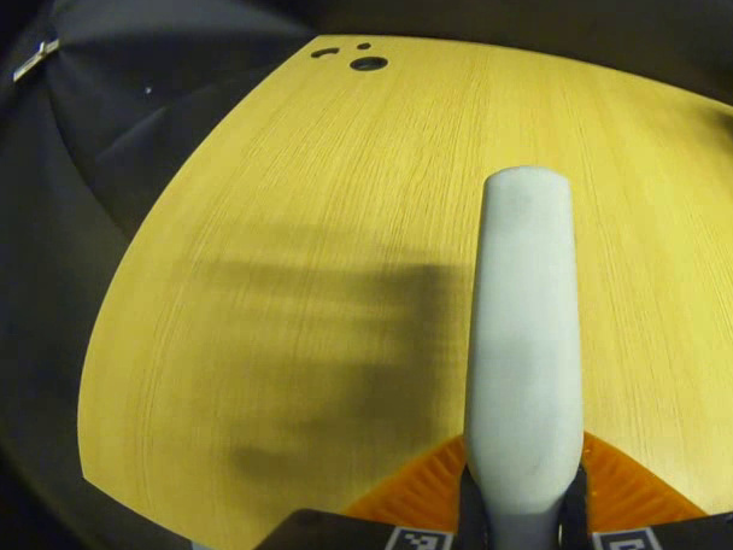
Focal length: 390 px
Depth to the desktop located at (289, 243), please. (Unit: cm)

It's roughly 33.3 centimetres from the lens.

What is the distance between the camera and the small broom located at (522, 326) (cm)?

It's about 11.1 centimetres away.

Estimate the distance between the camera and the point at (443, 385). (Unit: cm)

It's 24.6 centimetres away.

If I'm looking through this camera, how far away is the point at (452, 533) (cm)?

Approximately 7.2 centimetres.

Order the point at (646, 31) and the point at (350, 15) by distance to the camera: which is closest?

It looks like the point at (646, 31) is nearer.

i need the depth for the point at (648, 127)
(Unit: cm)

Estimated at 40.3 centimetres.

What is the distance between the camera and the point at (351, 362) (cm)?

26.5 centimetres from the camera.

